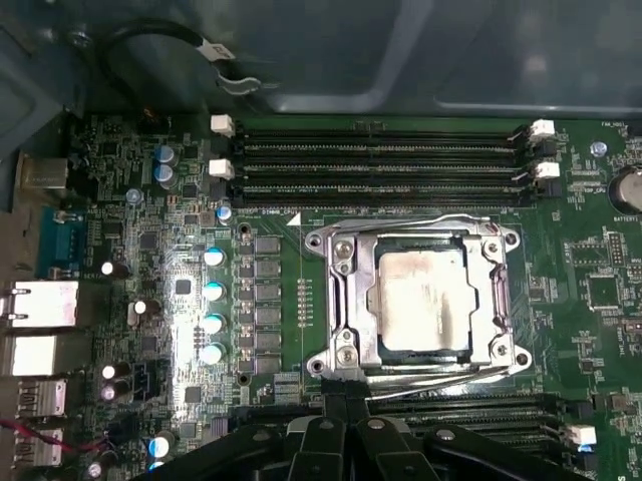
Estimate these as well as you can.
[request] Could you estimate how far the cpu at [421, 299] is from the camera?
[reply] It's about 177 mm away.
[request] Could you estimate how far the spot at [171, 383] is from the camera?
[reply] It's about 172 mm away.
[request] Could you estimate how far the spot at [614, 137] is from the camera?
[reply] It's about 206 mm away.
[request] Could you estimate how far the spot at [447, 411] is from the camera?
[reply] It's about 176 mm away.
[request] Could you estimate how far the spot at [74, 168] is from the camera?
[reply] It's about 164 mm away.
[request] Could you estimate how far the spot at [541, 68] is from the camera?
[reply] It's about 165 mm away.
